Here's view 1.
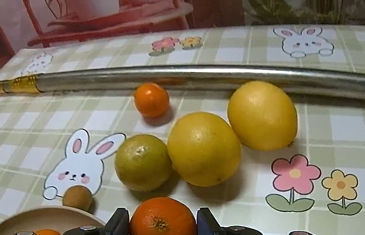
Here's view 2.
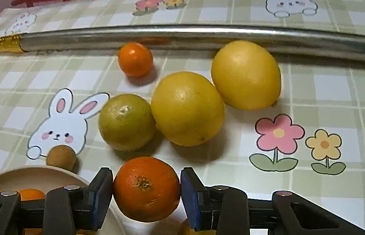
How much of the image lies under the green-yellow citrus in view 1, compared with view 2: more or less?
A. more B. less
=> B.
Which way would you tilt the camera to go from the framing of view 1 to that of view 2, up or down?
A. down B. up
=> A.
